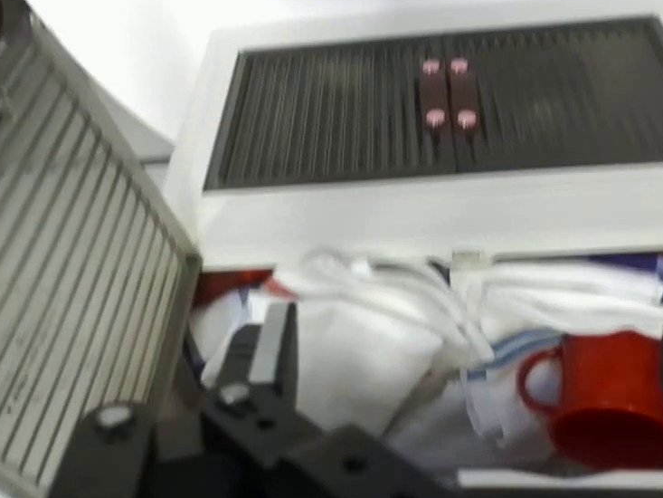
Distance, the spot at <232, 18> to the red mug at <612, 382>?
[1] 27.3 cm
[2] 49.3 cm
2
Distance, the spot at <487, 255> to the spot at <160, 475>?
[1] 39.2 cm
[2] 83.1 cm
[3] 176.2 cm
1
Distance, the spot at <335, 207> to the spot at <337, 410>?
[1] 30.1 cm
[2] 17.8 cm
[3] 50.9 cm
2
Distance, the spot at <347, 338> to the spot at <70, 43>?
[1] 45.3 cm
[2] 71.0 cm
1
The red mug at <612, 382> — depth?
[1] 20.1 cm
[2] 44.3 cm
2
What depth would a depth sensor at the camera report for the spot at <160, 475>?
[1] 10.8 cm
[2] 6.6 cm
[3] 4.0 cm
1
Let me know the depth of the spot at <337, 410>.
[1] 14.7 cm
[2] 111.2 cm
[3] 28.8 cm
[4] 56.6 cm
4
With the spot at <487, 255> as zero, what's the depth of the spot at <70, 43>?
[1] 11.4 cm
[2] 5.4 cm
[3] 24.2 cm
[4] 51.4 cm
3
